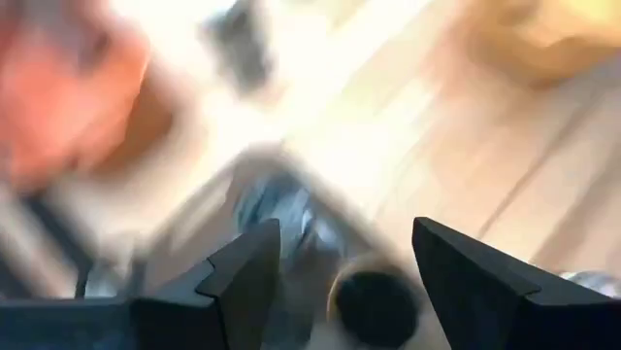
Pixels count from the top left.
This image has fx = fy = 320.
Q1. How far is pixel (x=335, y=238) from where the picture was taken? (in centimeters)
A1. Approximately 27.9 cm.

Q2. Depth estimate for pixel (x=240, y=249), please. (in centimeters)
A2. I'd estimate 7.9 cm.

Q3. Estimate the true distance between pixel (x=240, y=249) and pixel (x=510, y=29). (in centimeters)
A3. Around 32.9 cm, point to point.

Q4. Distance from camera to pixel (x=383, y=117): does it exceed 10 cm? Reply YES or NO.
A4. YES

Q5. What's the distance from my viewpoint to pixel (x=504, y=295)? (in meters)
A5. That's 0.061 m.

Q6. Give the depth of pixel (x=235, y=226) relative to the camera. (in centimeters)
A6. Maybe 28.6 cm.

